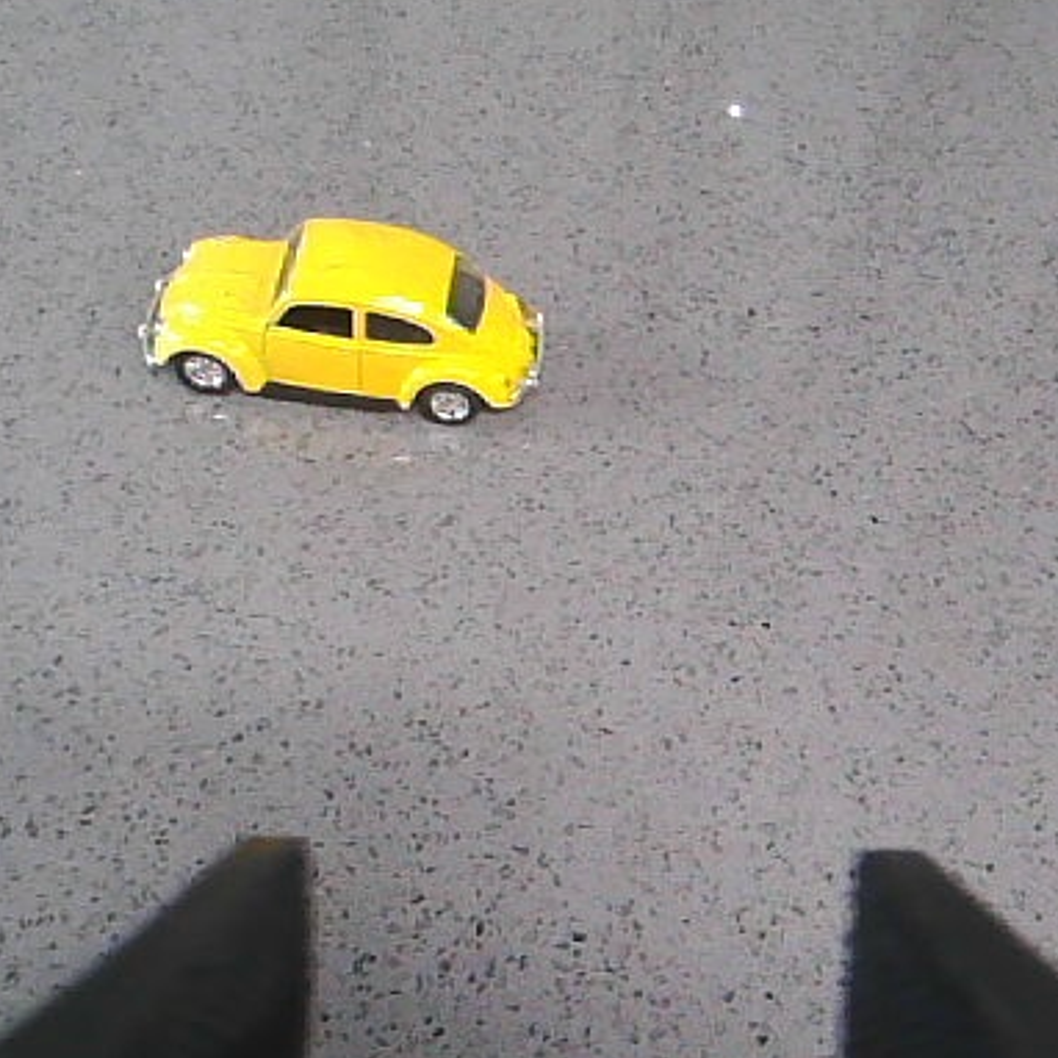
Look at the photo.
Report the depth value at the yellow beetle.
A. 0.163 m B. 0.364 m C. 0.244 m D. 0.109 m
B
How far should the jaws open to grab the yellow beetle?
A. 0.099 m B. 0.011 m C. 0.023 m D. 0.047 m
D
Please estimate the real-world length of the yellow beetle, taking its longest visible dimension.
A. 0.279 m B. 0.174 m C. 0.108 m D. 0.449 m
C
